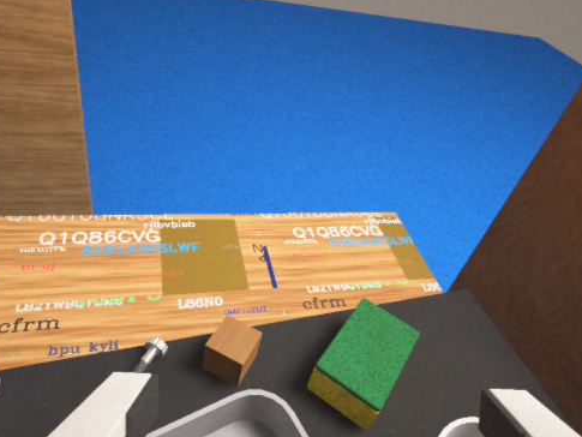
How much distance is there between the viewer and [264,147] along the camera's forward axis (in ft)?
7.918

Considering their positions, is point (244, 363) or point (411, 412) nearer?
point (244, 363)

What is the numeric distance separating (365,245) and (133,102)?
2.244 metres

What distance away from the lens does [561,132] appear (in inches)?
23.52

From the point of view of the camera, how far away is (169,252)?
0.497 m

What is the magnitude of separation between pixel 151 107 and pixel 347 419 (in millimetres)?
2374

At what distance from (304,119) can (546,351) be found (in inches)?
88.79

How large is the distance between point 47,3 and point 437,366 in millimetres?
1271

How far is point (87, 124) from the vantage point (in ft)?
7.375

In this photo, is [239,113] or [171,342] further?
[239,113]

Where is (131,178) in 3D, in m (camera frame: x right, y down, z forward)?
(-0.706, -0.179, 2.011)

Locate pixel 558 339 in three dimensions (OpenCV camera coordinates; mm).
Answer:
(357, 161, 609)

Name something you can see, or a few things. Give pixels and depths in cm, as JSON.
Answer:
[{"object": "sponge", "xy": [363, 363], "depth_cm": 39.5}, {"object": "bolt", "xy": [151, 352], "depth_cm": 39.2}, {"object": "block", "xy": [232, 349], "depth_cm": 38.3}]

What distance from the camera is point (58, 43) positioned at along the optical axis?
1.243 meters

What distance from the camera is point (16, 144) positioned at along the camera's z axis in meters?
1.414

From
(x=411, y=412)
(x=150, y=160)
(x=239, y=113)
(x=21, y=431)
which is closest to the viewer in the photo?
(x=21, y=431)

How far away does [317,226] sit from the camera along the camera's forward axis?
57.8 centimetres

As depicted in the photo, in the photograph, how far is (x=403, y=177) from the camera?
2.466 metres
